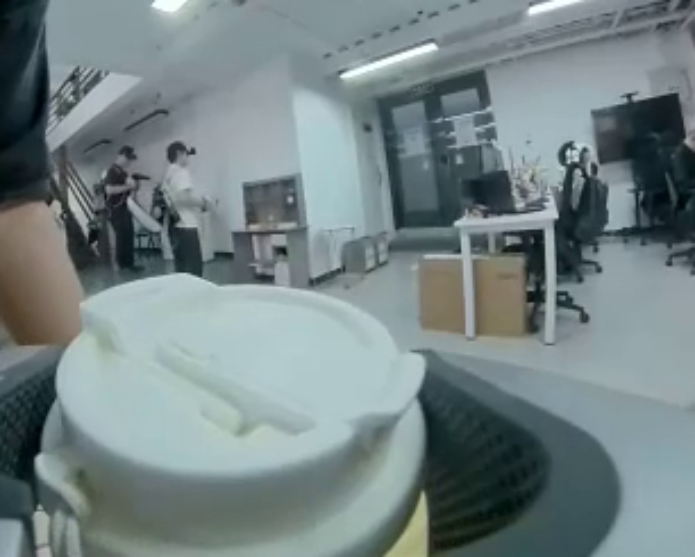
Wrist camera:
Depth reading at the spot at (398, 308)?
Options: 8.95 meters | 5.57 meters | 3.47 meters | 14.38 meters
3.47 meters
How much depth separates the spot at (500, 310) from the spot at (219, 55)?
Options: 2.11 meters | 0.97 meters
0.97 meters
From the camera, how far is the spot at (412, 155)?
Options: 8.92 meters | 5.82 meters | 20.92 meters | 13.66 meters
5.82 meters
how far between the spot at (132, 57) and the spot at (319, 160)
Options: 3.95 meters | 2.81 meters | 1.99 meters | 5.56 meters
2.81 meters
